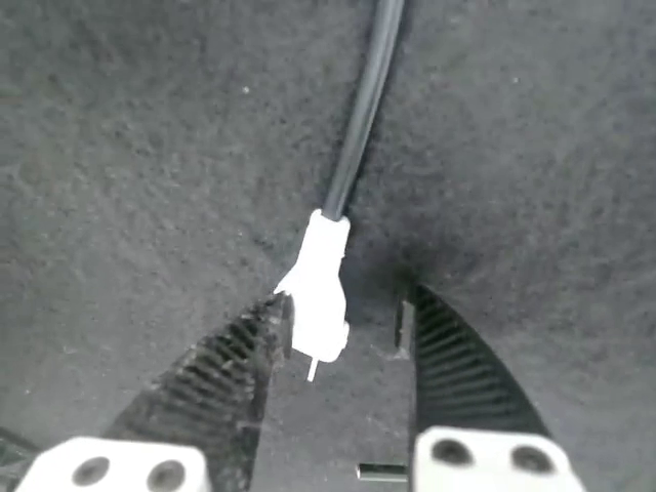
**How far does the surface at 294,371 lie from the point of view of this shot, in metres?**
0.157

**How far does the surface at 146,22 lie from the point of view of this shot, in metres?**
0.097

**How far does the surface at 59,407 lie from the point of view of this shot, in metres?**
0.198

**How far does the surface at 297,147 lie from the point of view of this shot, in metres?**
0.110

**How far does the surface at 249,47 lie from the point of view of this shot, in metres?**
0.097

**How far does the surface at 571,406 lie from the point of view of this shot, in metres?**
0.150

